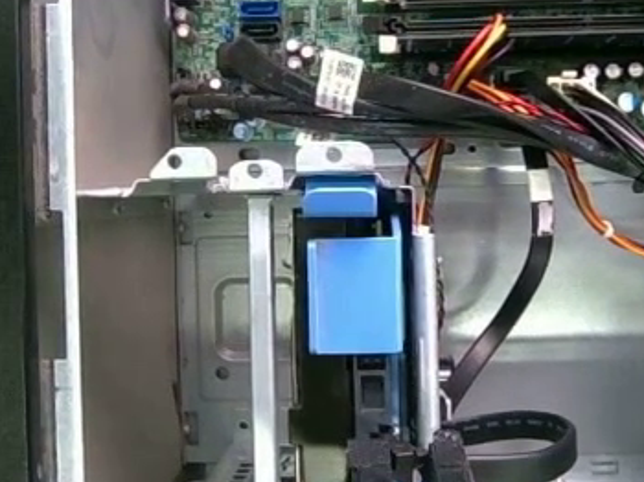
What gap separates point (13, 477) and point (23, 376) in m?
0.021

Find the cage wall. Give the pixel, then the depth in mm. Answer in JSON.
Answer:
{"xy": [219, 344], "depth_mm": 326}

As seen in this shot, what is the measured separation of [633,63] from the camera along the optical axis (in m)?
0.282

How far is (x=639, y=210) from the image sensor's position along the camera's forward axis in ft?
1.013

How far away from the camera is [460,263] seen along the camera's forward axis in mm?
319

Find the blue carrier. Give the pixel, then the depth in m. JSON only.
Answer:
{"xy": [343, 287], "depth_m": 0.166}

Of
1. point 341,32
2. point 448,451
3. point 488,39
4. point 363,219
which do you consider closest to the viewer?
point 448,451

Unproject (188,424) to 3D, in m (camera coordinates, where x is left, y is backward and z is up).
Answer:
(0.057, -0.327, -0.079)

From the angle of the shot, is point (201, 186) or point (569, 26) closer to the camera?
point (201, 186)

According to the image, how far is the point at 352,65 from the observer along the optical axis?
22.5cm

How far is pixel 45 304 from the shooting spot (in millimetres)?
160

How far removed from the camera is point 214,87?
0.959 feet

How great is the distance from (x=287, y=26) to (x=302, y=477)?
0.632 feet

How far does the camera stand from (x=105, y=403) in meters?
0.234

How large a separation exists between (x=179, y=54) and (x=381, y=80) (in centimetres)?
11.1

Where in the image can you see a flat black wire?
(519,287)

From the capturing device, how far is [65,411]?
6.43 inches

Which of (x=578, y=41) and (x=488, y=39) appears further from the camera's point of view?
(x=578, y=41)

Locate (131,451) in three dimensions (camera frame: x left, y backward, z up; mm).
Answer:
(64, -256, -71)

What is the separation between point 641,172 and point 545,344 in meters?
0.106
